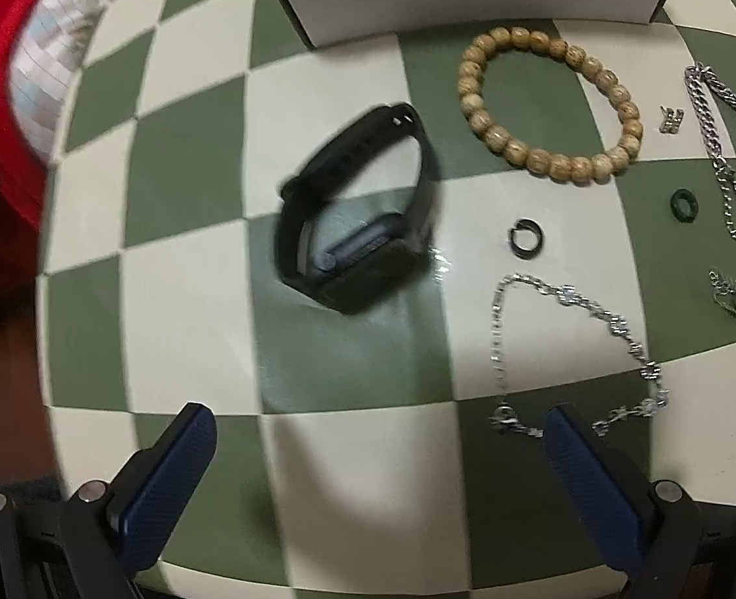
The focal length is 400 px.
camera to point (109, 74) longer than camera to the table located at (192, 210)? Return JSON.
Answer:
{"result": true}
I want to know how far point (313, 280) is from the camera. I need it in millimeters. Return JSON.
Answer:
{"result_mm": 115}
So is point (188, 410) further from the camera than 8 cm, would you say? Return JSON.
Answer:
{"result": true}
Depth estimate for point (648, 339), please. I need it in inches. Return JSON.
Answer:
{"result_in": 4.7}
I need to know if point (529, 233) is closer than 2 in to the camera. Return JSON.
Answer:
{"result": false}
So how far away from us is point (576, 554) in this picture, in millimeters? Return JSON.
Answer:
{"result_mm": 116}
